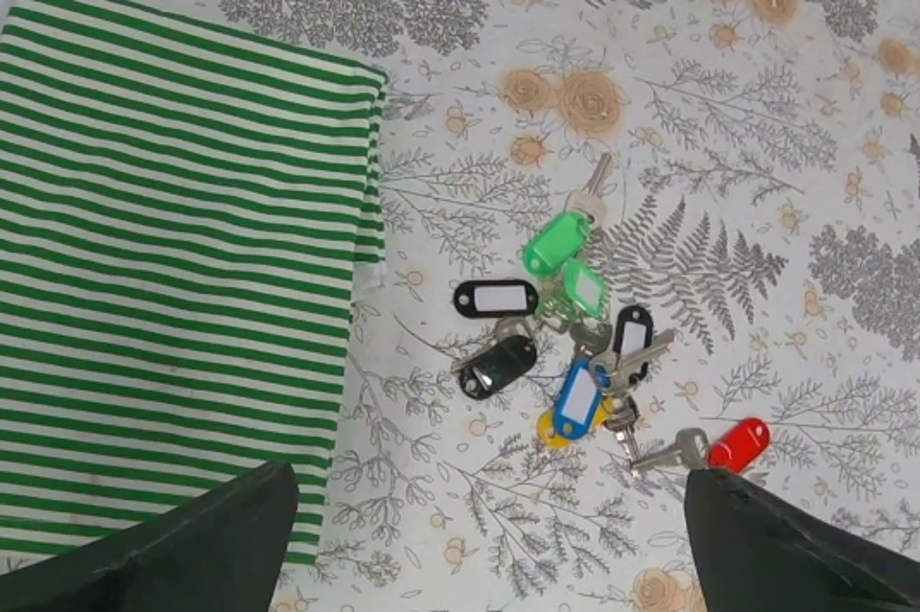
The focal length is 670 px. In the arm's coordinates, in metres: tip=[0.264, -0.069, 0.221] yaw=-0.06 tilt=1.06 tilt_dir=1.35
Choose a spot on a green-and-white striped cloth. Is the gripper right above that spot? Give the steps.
Green-and-white striped cloth: at (140, 287)
Spot straight below the gripper: (383, 497)
Gap right in the image ≈ -0.122 m
Gap up in the image ≈ 0.100 m
Image right, in the arm's axes = (cos(yaw), sin(yaw)) = (cos(-0.06), sin(-0.06)) = (0.998, -0.060)
Image up, in the arm's axes = (-sin(yaw), cos(yaw)) = (0.060, 0.998)
Move = gap right · image right + gap up · image up = -0.122 · (0.998, -0.060) + 0.100 · (0.060, 0.998) = (-0.116, 0.107) m
Target = tip + move = (0.264, -0.069) + (-0.116, 0.107) = (0.148, 0.038) m
Length of the move = √((-0.116)² + 0.107²) = 0.158 m
Lined up (within 0.02 m)? 0.158 ≥ 0.02, so no
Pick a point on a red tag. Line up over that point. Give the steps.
Red tag: at (738, 444)
Spot straight below the gripper: (383, 497)
Gap right in the image ≈ 0.208 m
Gap up in the image ≈ 0.033 m
Image right, in the arm's axes = (cos(yaw), sin(yaw)) = (cos(-0.06), sin(-0.06)) = (0.998, -0.060)
Image up, in the arm's axes = (-sin(yaw), cos(yaw)) = (0.060, 0.998)
Move = gap right · image right + gap up · image up = 0.208 · (0.998, -0.060) + 0.033 · (0.060, 0.998) = (0.210, 0.020) m
Target = tip + move = (0.264, -0.069) + (0.210, 0.020) = (0.474, -0.049) m
Length of the move = √(0.210² + 0.020²) = 0.211 m
Already lined up (within 0.02 m)? 0.211 ≥ 0.02, so no
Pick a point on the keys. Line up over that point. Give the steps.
Keys: at (582, 401)
Spot straight below the gripper: (383, 497)
Gap right in the image ≈ 0.108 m
Gap up in the image ≈ 0.055 m
Image right, in the arm's axes = (cos(yaw), sin(yaw)) = (cos(-0.06), sin(-0.06)) = (0.998, -0.060)
Image up, in the arm's axes = (-sin(yaw), cos(yaw)) = (0.060, 0.998)
Move = gap right · image right + gap up · image up = 0.108 · (0.998, -0.060) + 0.055 · (0.060, 0.998) = (0.111, 0.048) m
Target = tip + move = (0.264, -0.069) + (0.111, 0.048) = (0.375, -0.021) m
Length of the move = √(0.111² + 0.048²) = 0.121 m
Already lined up (within 0.02 m)? 0.121 ≥ 0.02, so no
